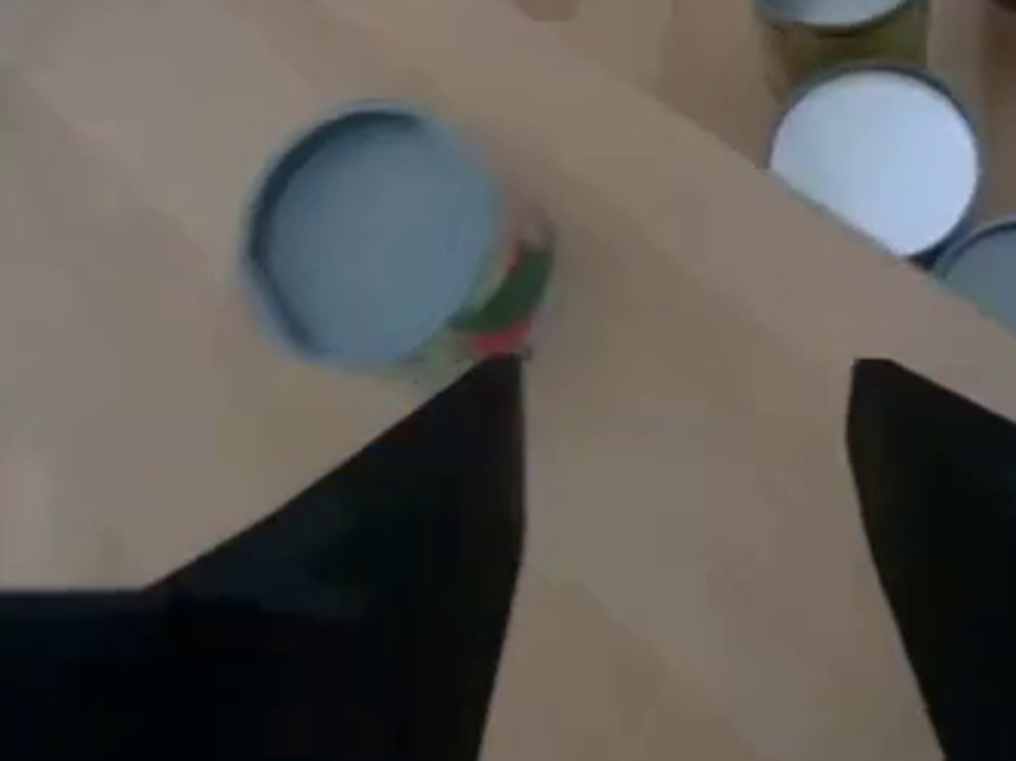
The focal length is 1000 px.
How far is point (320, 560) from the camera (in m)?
0.062
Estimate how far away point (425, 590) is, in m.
0.065
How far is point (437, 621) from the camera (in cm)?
6.9
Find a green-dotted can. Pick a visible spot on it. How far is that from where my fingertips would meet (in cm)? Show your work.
Where the fingertips would meet: pixel (706, 413), depth: about 11.0 cm
Green-dotted can: pixel (400, 250), depth: about 23.1 cm
Ahead = object depth - fingertip depth = 23.1 - 11.0 = 12.1 cm
Right of the fingertips: about -6.0 cm
Down from the fingertips: about -1.7 cm
Distance = sqrt(ahead^2 + right^2 + down^2) = sqrt(12.1^2 + (-6.0)^2 + (-1.7)^2) = 13.6 cm
